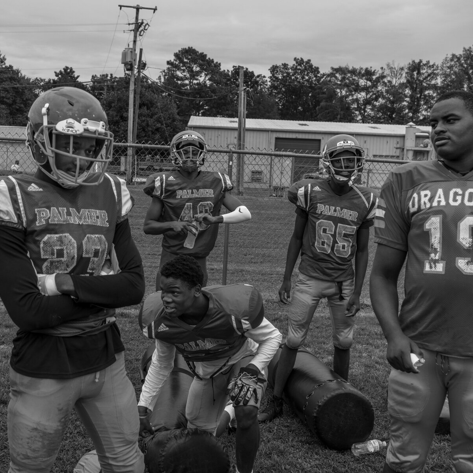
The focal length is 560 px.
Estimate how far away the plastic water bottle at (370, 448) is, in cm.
389.1
